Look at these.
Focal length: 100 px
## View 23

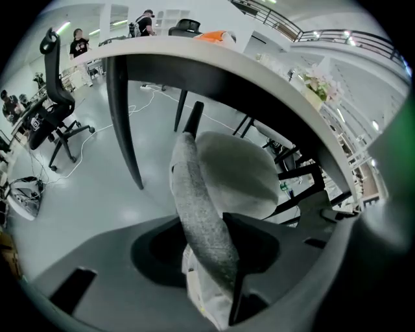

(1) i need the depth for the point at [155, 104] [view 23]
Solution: 1091mm
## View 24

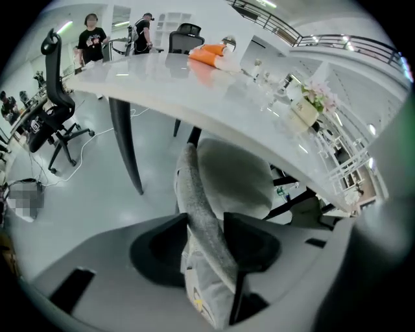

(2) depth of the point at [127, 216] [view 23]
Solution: 502mm
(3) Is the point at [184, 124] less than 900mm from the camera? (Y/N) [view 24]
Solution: N
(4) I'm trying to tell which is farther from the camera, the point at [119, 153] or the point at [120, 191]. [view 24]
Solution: the point at [119, 153]
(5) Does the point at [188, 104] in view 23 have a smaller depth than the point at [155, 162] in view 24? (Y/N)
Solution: N
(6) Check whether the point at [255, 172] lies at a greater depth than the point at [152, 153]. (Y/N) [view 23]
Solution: N
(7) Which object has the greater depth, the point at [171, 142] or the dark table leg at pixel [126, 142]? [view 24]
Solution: the point at [171, 142]
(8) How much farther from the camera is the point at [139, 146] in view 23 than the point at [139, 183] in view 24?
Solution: 324mm
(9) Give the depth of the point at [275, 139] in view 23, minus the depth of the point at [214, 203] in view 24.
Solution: 336mm
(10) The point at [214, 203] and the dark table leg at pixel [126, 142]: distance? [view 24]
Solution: 319mm
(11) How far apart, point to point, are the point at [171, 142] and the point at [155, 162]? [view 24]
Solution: 262mm
